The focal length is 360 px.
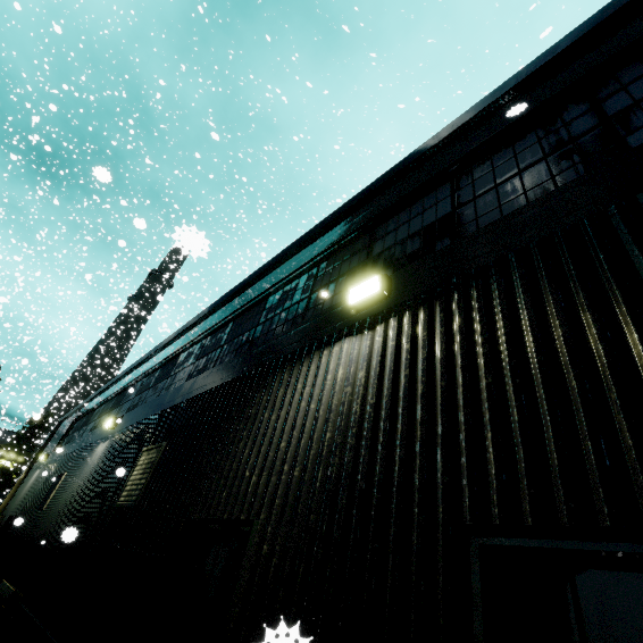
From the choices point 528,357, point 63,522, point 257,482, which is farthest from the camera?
point 63,522

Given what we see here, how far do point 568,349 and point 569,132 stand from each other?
8.17ft

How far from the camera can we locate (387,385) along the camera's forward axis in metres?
3.06

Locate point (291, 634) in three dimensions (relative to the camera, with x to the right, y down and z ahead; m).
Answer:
(-0.08, 0.82, 0.97)

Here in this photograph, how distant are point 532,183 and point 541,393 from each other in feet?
7.37

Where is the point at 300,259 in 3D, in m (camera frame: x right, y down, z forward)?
(-0.37, -1.11, 6.46)

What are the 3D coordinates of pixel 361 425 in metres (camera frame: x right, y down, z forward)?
(0.34, 0.86, 3.02)

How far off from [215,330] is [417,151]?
5.63 metres

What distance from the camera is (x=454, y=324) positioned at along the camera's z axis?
2.90 meters

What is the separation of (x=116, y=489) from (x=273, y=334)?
13.8 feet

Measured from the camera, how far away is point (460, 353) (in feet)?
8.83

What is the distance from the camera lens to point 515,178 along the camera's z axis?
3.60 m

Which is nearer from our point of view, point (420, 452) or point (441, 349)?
point (420, 452)

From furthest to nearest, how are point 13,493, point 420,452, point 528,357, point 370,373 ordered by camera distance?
point 13,493 → point 370,373 → point 420,452 → point 528,357

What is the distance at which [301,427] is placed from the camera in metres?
3.62

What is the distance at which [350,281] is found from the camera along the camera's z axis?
4.93 m

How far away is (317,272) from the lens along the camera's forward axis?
235 inches

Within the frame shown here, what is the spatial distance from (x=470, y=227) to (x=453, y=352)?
1.60 metres

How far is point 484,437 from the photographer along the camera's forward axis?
86.8 inches

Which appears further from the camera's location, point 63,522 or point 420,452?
point 63,522

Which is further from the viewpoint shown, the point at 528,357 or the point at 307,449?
the point at 307,449

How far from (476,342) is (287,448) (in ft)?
6.72

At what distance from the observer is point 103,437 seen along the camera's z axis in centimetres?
991
